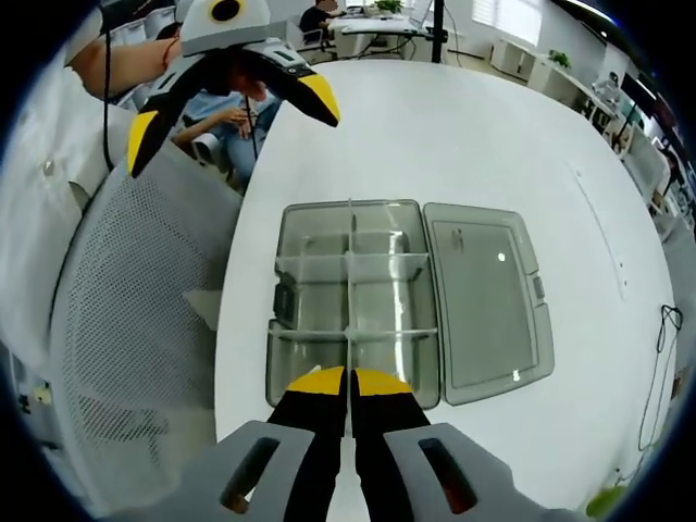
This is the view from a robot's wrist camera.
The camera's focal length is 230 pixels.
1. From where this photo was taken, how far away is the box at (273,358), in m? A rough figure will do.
0.14 metres
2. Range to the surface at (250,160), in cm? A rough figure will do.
73 centimetres
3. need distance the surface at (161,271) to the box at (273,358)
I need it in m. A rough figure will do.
0.16 metres
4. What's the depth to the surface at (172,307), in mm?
190 millimetres
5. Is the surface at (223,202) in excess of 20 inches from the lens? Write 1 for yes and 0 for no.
0
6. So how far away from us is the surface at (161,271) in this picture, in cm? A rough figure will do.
18 centimetres
